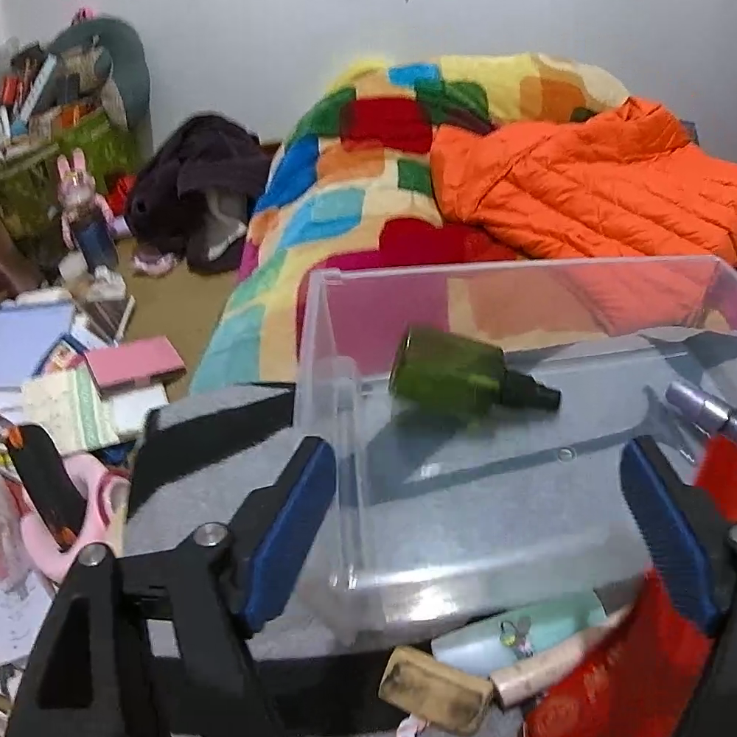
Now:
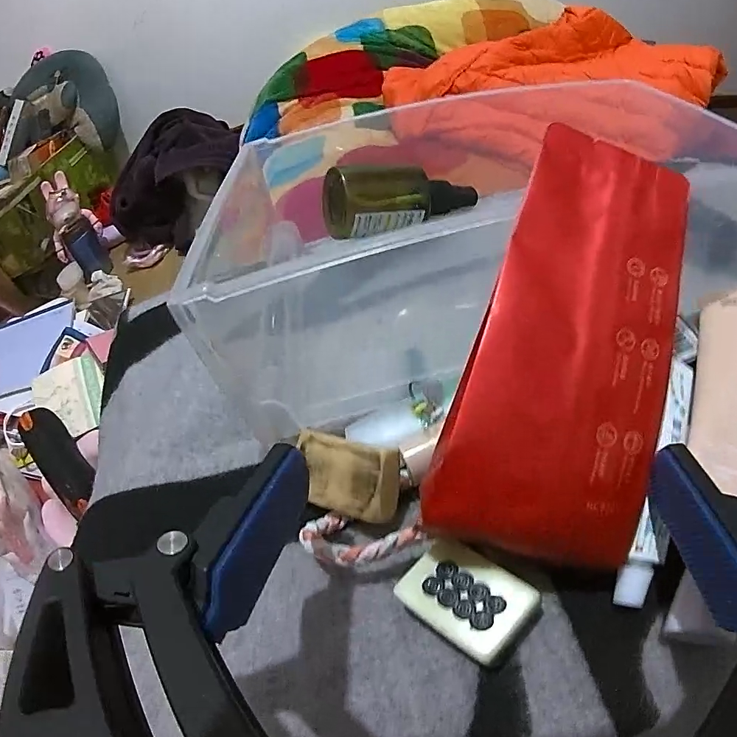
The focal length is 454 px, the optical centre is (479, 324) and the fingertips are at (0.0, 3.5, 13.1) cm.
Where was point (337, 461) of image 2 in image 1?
[436, 688]
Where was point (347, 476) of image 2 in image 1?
[445, 701]
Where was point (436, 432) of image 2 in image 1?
[528, 671]
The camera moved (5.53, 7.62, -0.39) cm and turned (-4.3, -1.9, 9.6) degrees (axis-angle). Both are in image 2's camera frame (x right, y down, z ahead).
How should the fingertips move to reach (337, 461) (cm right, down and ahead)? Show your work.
Same point in image 1: (436, 688)
Lens distortion: too large to triangulate
Depth ≈ 13.5 cm
Right of the camera ≈ -4.5 cm
Down from the camera ≈ 4.4 cm
From the fingertips = (right, down, depth) − fingertips = (-4.5, 4.4, 13.5) − (0.0, 3.5, 13.1) = (-4.5, 0.9, 0.4) cm
Between the fingers? maybe
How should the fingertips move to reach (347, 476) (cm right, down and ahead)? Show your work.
Same point in image 1: (445, 701)
Lens distortion: too large to triangulate
Depth ≈ 13.2 cm
Right of the camera ≈ -4.2 cm
Down from the camera ≈ 4.7 cm
From the fingertips = (right, down, depth) − fingertips = (-4.2, 4.7, 13.2) − (0.0, 3.5, 13.1) = (-4.2, 1.2, 0.1) cm
Between the fingers? maybe
